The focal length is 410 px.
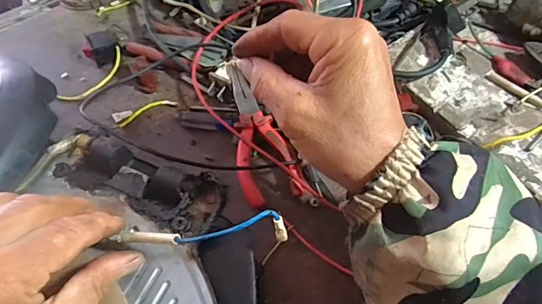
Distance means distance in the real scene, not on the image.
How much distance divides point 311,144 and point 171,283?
5.17 inches

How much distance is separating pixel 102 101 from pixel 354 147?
32.0 centimetres

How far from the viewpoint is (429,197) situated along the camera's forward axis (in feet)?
0.684

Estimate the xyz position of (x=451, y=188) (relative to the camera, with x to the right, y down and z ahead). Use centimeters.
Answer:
(9.5, 1.9, 20.6)

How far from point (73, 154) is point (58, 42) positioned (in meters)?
0.237

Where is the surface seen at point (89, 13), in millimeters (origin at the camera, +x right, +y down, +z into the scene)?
(-221, -170, 523)

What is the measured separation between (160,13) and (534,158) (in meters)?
0.441

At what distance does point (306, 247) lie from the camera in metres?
0.339

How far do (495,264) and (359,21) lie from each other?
148mm

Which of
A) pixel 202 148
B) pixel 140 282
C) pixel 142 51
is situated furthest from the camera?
pixel 142 51

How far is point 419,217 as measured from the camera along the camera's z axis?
0.669 ft

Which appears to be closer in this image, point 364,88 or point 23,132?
point 364,88

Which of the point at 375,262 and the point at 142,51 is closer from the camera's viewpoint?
the point at 375,262

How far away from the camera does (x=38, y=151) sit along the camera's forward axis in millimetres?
316

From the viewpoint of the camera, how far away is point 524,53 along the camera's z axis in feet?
1.238

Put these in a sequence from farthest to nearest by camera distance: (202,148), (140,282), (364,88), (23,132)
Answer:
1. (202,148)
2. (23,132)
3. (140,282)
4. (364,88)

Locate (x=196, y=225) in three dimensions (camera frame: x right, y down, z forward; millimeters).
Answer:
(-51, 51, 285)

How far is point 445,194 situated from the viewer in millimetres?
206

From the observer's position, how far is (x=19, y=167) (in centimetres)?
30.3

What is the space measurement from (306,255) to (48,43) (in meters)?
0.390

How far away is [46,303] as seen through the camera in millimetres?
221

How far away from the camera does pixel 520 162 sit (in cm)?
33.0

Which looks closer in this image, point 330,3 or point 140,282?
point 140,282
